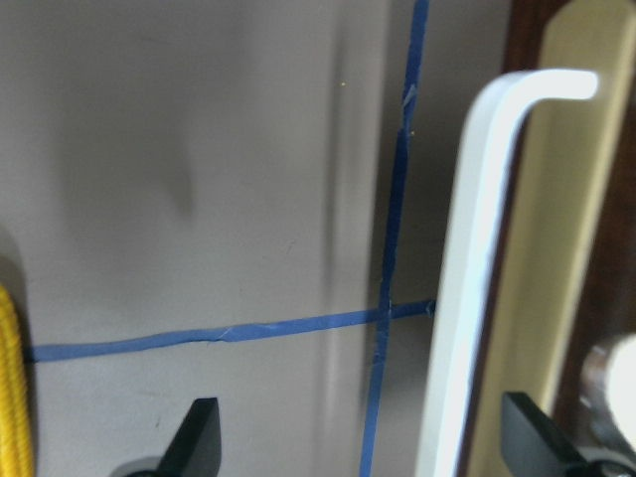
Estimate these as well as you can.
which farther the corn at [8, 398] or the point at [471, 273] - The corn at [8, 398]
farther from camera (the point at [55, 102] vs the point at [105, 376]) - The point at [105, 376]
farther item, the point at [372, 404] vs the point at [612, 187] - The point at [372, 404]
depth reading for the point at [36, 458] - 25 centimetres
distance camera to the point at [456, 122] - 30 centimetres
the point at [105, 376] → the corn at [8, 398] length - 6 centimetres
